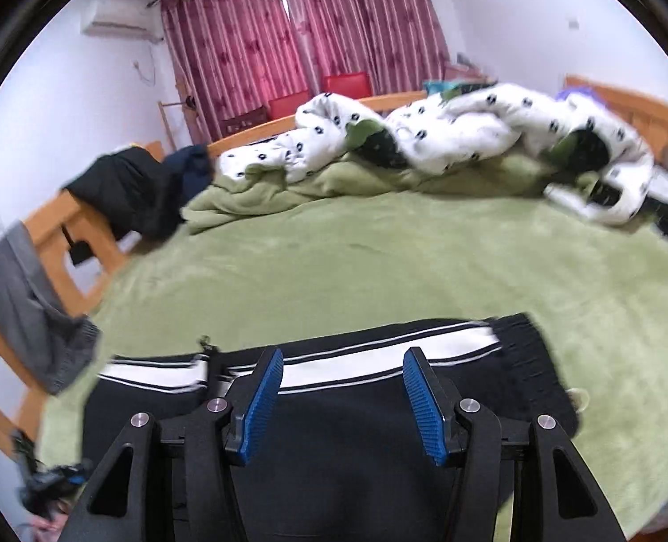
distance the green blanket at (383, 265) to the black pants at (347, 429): 0.293 metres
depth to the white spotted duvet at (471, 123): 0.505 metres
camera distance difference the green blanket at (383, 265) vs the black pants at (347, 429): 0.237 metres
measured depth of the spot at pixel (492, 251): 0.421 metres
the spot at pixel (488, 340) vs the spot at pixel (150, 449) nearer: the spot at pixel (150, 449)
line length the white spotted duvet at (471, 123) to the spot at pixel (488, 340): 0.519 metres
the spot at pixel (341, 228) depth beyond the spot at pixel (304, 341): 0.277 metres
